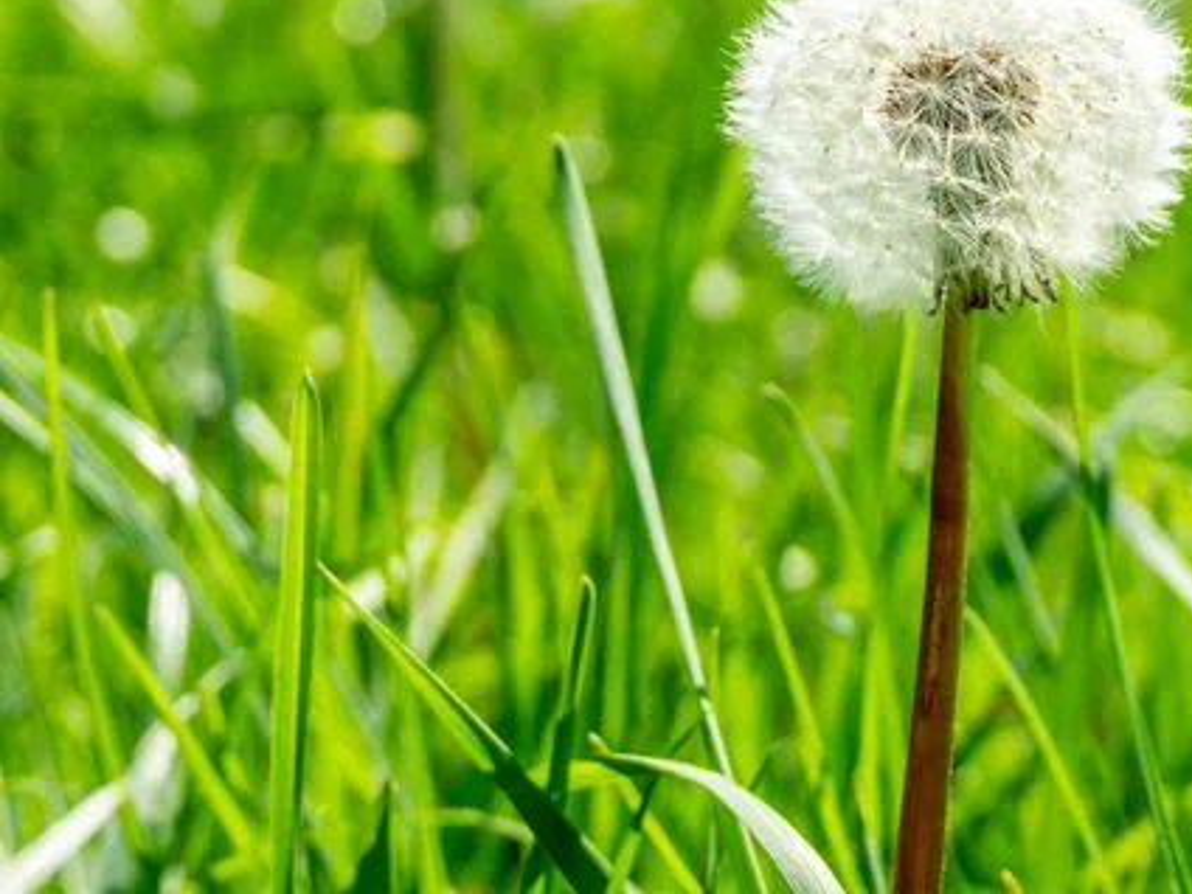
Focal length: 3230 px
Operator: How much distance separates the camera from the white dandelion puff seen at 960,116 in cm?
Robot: approx. 30.8 centimeters
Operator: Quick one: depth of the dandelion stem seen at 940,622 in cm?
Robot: approx. 29.1 centimeters
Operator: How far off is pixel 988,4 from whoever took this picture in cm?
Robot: approx. 31.9 centimeters
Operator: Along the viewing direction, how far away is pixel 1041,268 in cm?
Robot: approx. 30.4 centimeters
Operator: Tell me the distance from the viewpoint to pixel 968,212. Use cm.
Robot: approx. 30.0 centimeters
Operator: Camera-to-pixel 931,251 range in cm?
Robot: approx. 29.9 centimeters
